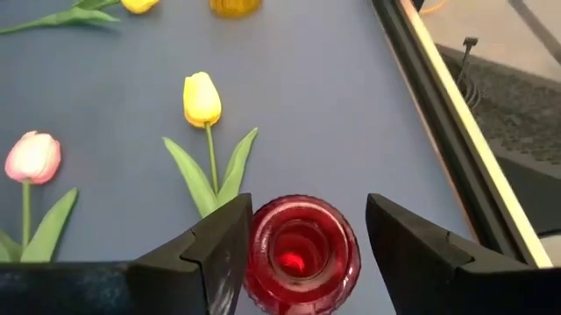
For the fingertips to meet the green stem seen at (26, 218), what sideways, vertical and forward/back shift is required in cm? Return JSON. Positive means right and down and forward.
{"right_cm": -22.8, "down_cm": 7.4, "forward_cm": 10.6}
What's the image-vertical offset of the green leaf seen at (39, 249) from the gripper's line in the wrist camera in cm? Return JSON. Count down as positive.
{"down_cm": 8.7}
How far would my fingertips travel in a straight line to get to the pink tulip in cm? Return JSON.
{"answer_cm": 26.0}
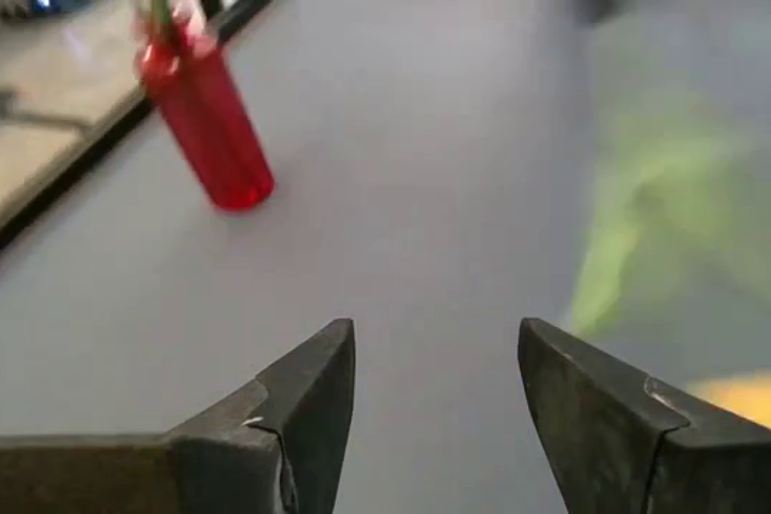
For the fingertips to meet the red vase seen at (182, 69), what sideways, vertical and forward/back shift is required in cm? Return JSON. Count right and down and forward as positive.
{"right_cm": -13.6, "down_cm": -6.9, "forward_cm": 19.5}
